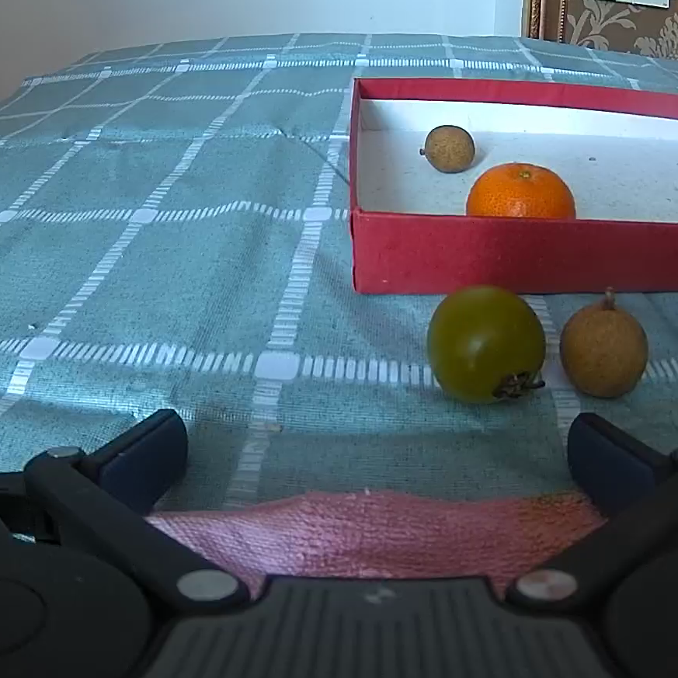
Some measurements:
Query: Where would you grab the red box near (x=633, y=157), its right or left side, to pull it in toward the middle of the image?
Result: left
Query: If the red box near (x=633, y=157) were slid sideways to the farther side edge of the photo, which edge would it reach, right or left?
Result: left
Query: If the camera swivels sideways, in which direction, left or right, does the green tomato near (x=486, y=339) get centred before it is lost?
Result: right
